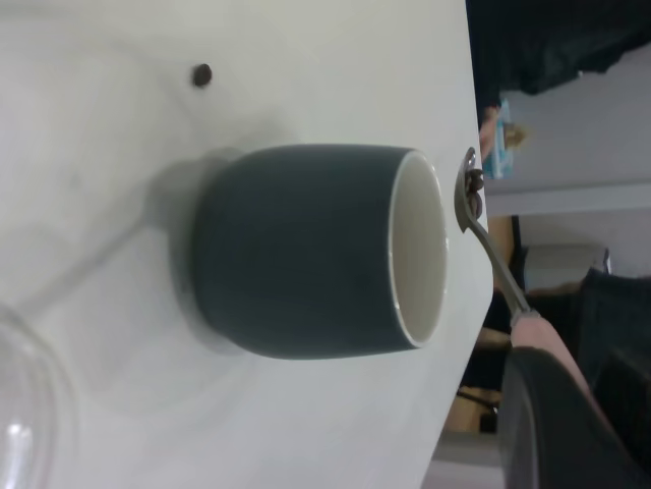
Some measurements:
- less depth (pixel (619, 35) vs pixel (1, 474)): pixel (1, 474)
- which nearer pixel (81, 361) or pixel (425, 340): pixel (81, 361)
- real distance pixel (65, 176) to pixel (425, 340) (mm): 150
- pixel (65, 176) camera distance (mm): 211
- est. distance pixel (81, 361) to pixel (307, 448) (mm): 182
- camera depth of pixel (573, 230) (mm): 2023
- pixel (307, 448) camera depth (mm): 364
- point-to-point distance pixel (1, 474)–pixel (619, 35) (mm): 1241
